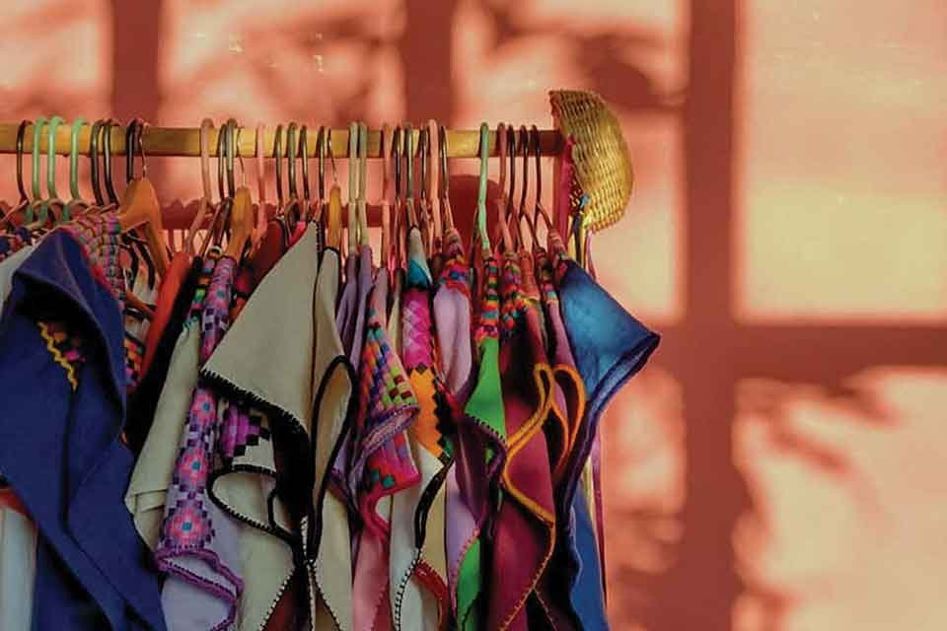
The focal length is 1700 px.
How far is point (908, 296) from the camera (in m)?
3.304
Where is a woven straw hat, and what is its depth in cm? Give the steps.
Location: (595, 155)
Endpoints: (576, 90), (615, 222)
Apparent span = √((615 - 576)² + (222 - 90)²) = 138 px
True span ≈ 21.7 cm
Depth = focal length · true span / apparent span = 1700 · 21.7 / 138 = 267.3 cm
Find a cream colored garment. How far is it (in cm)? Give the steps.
Location: (165, 437)
Endpoints: (141, 537), (192, 318)
Apparent span = √((192 - 141)² + (537 - 318)²) = 225 px
True span ≈ 31.6 cm
Depth = focal length · true span / apparent span = 1700 · 31.6 / 225 = 238.8 cm
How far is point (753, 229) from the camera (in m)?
3.299
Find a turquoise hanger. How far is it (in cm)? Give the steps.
Location: (483, 188)
Endpoints: (484, 122), (484, 252)
Apparent span = 252 - 122 = 130 px
True span ≈ 20.8 cm
Depth = focal length · true span / apparent span = 1700 · 20.8 / 130 = 272.0 cm
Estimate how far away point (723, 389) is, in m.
3.287
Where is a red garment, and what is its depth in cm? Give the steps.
Location: (165, 306)
Endpoints: (138, 382), (183, 252)
Apparent span = √((183 - 138)² + (382 - 252)²) = 138 px
True span ≈ 20.2 cm
Depth = focal length · true span / apparent span = 1700 · 20.2 / 138 = 248.8 cm
